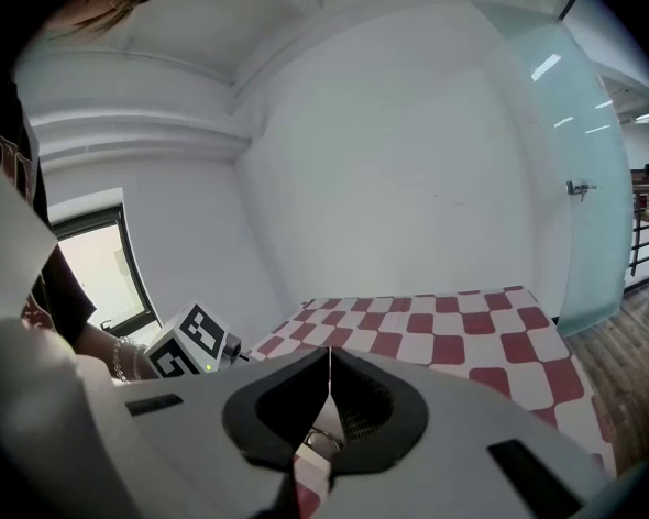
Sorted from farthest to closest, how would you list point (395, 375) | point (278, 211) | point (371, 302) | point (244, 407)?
point (278, 211) → point (371, 302) → point (395, 375) → point (244, 407)

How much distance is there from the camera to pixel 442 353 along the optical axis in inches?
10.13

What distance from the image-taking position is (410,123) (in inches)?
28.67

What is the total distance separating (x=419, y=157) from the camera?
0.777m

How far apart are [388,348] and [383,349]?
1.3cm

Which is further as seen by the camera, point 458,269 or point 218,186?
point 218,186

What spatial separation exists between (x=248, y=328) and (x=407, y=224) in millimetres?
1511

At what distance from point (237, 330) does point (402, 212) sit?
1.538 m

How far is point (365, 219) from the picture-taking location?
1.043 metres

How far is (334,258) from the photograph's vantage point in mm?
1243

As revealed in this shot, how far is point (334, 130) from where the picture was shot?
0.936m

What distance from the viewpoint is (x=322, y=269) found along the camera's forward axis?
1.327 m

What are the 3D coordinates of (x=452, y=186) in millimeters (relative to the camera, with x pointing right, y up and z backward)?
(708, 414, -740)

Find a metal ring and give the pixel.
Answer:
[322,438]

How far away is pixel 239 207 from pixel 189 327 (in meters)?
1.626

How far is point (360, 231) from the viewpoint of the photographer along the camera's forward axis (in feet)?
3.556

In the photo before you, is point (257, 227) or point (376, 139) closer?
point (376, 139)

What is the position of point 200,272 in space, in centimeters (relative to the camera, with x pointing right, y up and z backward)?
(-94.7, -9.1, -110.6)
